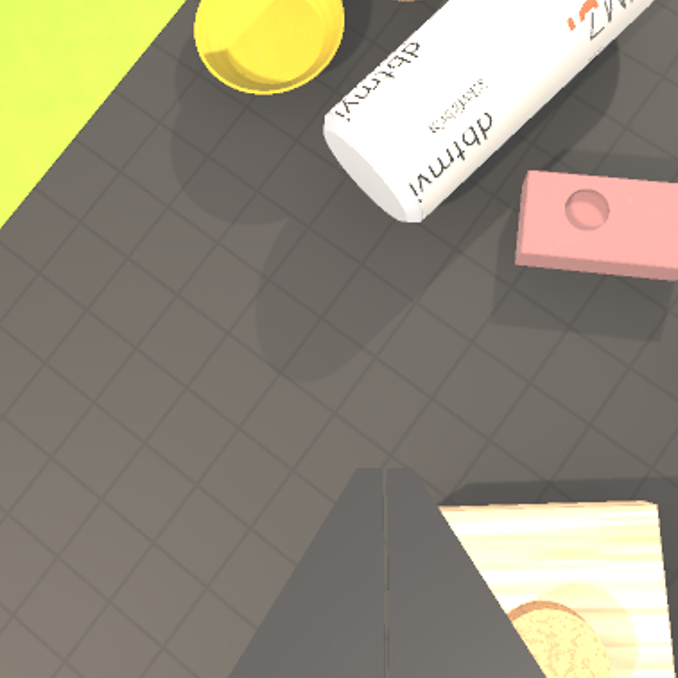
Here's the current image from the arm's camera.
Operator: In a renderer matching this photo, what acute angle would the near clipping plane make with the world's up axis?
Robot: ~79 deg.
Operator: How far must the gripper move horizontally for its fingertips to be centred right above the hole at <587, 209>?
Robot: ~12 cm.
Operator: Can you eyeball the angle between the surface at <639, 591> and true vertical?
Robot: ~90 deg.
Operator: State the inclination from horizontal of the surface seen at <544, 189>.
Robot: ~0 deg.
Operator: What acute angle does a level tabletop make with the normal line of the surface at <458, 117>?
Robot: ~56 deg.
